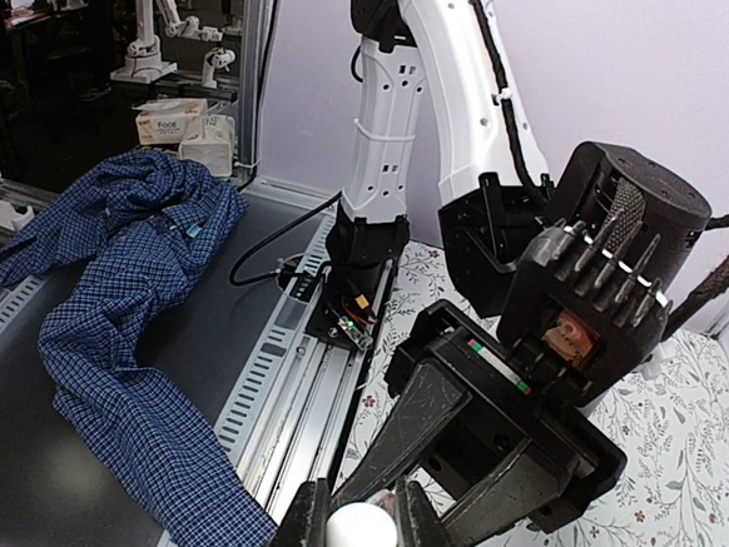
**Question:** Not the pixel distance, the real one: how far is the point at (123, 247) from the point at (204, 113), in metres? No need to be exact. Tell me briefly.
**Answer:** Straight-line distance, the point at (123, 247) to the point at (204, 113): 0.42 metres.

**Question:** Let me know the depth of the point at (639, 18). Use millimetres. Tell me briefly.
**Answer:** Relative to the camera, the point at (639, 18) sits at a depth of 438 millimetres.

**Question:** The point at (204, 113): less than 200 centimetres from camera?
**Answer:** Yep

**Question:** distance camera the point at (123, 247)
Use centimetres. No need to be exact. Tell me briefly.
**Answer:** From the lens, the point at (123, 247) is about 49 centimetres away.

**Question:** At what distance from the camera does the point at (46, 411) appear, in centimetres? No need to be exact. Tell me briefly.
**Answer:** The camera is separated from the point at (46, 411) by 37 centimetres.

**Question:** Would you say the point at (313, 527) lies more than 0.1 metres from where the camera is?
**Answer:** Nope

